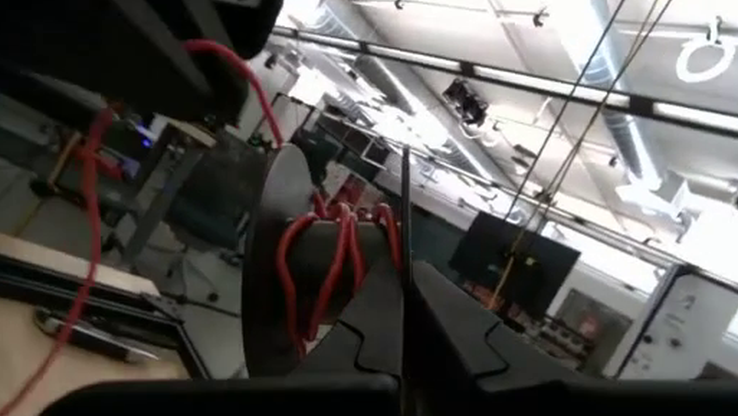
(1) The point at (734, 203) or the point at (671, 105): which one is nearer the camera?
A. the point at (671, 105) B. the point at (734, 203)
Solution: A.
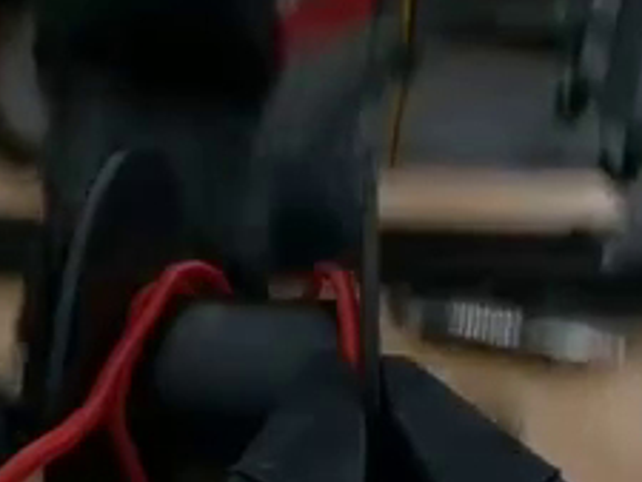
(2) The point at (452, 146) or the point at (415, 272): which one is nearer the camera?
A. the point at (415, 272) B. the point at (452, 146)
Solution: A.
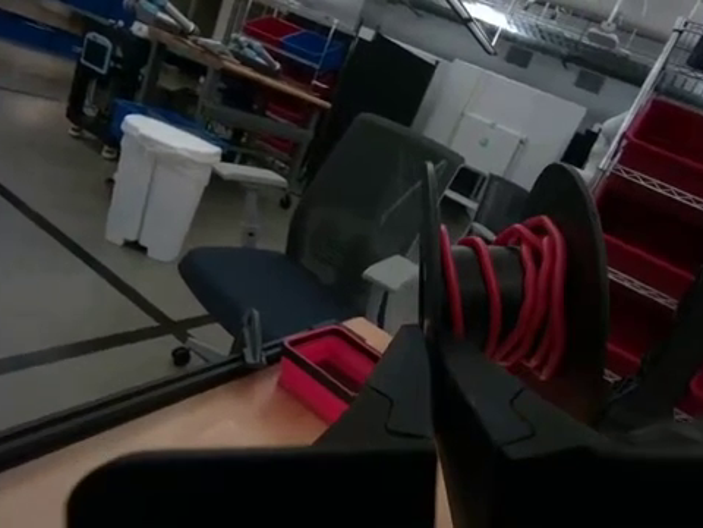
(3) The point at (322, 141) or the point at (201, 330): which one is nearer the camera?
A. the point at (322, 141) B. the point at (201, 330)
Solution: B.
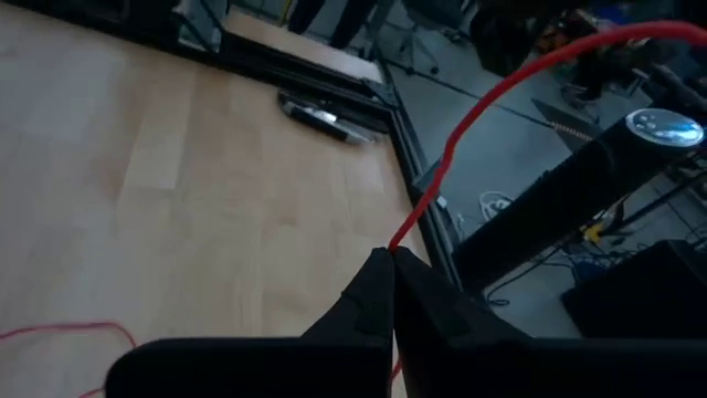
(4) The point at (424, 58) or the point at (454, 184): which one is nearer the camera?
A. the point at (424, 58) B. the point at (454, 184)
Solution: B.
